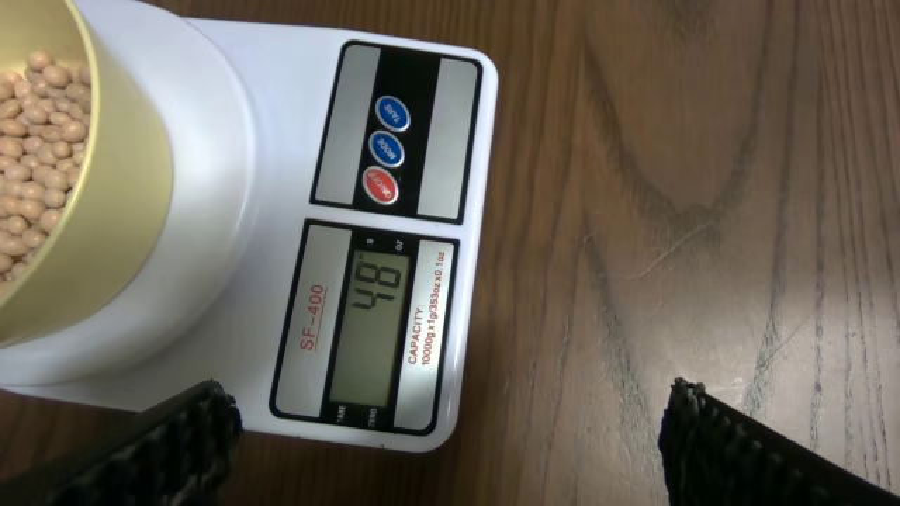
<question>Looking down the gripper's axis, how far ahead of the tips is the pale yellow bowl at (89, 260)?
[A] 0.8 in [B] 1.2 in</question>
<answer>B</answer>
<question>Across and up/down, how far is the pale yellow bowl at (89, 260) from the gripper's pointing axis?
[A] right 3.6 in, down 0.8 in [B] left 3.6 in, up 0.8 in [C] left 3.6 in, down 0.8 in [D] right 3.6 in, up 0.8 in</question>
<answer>B</answer>
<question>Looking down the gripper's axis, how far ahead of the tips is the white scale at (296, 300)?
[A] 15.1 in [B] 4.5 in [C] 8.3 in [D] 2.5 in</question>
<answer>D</answer>
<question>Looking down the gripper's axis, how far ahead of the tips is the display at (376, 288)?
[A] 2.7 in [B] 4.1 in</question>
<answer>A</answer>
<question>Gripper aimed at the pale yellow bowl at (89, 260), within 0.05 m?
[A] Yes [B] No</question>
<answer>B</answer>
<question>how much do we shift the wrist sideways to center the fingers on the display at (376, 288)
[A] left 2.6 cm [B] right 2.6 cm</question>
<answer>A</answer>
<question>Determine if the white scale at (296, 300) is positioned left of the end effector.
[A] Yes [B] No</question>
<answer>A</answer>
